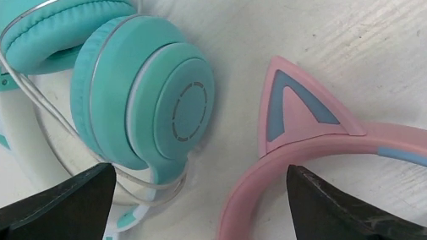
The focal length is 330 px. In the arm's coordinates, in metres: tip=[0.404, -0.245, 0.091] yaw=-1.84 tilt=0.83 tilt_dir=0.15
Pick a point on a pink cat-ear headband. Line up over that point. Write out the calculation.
Pink cat-ear headband: at (239, 209)
Going straight down, the gripper lands at: (248, 147)
Gap right in the picture ~ 0.002 m
Gap up in the picture ~ -0.034 m
Picture right, in the arm's axes = (cos(yaw), sin(yaw)) = (cos(-1.84), sin(-1.84)) = (-0.266, -0.964)
Picture up, in the arm's axes = (-sin(yaw), cos(yaw)) = (0.964, -0.266)
Move = gap right * picture right + gap up * picture up = 0.002 * (-0.266, -0.964) + (-0.034) * (0.964, -0.266) = (-0.033, 0.007) m
Target = tip + move = (0.404, -0.245) + (-0.033, 0.007) = (0.371, -0.238) m
Distance to move = sqrt((-0.033)**2 + 0.007**2) = 0.034 m
Lined up before moving (within 0.02 m)? 0.034 >= 0.02, so no
